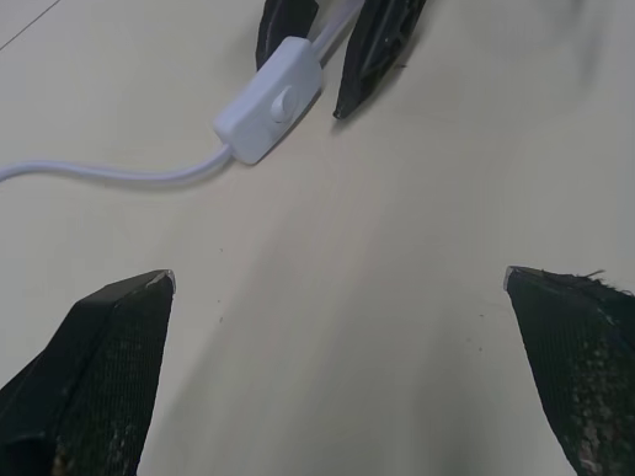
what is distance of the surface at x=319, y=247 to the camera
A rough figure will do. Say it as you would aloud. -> nineteen centimetres
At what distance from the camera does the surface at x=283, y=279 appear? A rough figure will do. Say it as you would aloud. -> eighteen centimetres
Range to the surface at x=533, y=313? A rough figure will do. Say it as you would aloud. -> nine centimetres
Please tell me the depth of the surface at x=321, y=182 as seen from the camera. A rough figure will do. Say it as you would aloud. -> twenty centimetres
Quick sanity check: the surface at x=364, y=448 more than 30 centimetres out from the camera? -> no
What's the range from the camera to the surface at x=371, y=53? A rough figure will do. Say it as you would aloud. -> twenty centimetres
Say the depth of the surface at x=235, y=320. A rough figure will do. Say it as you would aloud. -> eighteen centimetres
